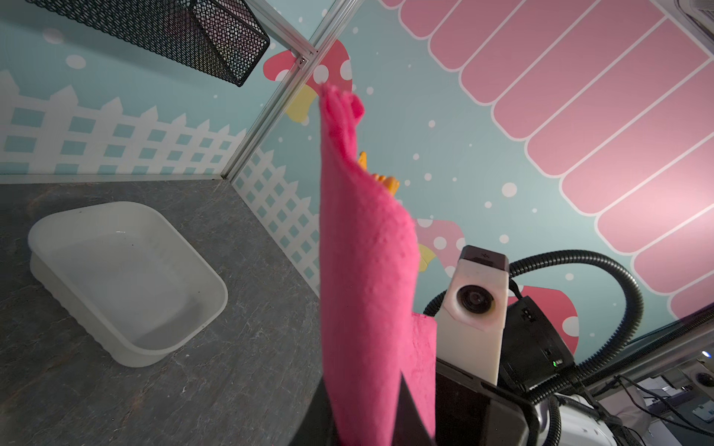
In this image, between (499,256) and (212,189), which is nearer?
(499,256)

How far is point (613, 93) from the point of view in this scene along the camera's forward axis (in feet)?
1.63

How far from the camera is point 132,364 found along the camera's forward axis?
13.28 inches

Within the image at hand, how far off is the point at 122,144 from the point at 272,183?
34.4cm

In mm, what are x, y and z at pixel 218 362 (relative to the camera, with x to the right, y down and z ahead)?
(-248, 239, 431)

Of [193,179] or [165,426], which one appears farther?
[193,179]

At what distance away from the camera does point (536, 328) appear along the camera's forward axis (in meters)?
0.21

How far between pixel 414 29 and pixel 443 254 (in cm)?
52.0

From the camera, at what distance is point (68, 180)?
46.6 cm

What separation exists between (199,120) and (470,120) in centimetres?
64.2

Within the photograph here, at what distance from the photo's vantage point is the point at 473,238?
0.61m

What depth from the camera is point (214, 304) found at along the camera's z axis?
45.0 cm

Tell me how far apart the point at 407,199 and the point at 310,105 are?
0.37m

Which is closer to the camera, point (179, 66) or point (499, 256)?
point (499, 256)

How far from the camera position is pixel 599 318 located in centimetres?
56.1

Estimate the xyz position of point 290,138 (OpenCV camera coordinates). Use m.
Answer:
(-0.212, -0.213, 0.738)

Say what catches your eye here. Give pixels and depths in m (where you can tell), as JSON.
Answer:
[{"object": "utensils", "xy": [388, 183]}, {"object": "paper napkin", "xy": [367, 289]}, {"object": "white plastic tray", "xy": [127, 278], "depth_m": 0.412}]

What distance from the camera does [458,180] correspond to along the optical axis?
0.61 m
